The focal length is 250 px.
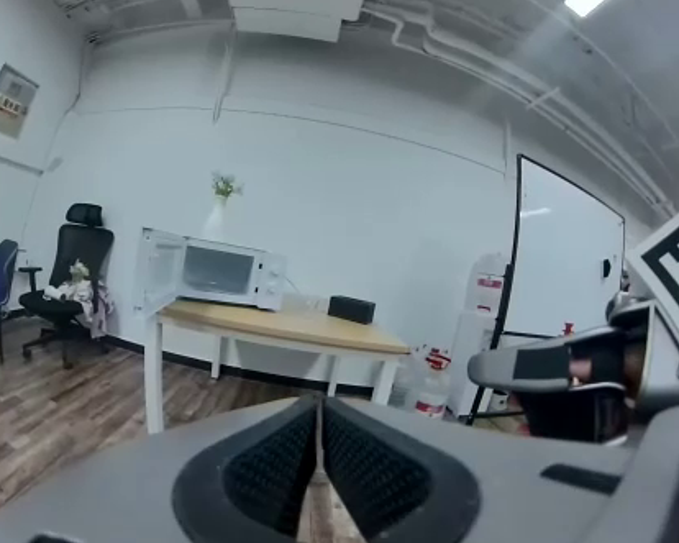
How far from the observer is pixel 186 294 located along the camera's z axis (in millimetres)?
894

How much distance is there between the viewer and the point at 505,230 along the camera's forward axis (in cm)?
214.1

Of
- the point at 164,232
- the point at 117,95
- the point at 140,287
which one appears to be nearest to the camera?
the point at 140,287

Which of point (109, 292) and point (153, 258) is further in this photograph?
point (109, 292)

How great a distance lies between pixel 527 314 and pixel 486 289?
2.616 ft

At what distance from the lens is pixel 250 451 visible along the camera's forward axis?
6.2 centimetres

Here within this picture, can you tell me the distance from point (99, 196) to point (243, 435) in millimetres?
2672

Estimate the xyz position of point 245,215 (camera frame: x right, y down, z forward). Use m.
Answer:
(-0.718, -0.432, 1.793)

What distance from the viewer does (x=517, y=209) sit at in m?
1.14

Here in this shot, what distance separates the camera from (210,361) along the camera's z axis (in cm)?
177.7

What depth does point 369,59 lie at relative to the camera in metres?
1.93

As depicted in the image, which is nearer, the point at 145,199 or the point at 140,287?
the point at 140,287

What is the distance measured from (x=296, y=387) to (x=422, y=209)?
1.79m

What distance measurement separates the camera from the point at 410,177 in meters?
1.99

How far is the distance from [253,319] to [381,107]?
2062mm

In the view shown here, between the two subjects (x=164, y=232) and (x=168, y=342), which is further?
(x=168, y=342)

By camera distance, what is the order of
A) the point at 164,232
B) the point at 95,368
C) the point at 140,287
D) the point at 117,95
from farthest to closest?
the point at 117,95
the point at 95,368
the point at 164,232
the point at 140,287

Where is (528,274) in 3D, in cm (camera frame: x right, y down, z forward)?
(98.3, 1.4, 113.4)

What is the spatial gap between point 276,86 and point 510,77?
6.834 feet

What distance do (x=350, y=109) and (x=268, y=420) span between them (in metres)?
2.33

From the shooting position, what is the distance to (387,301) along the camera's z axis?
1970 mm

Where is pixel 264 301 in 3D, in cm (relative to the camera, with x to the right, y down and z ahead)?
(-31.7, 12.6, 102.0)

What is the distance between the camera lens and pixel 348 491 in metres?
0.08
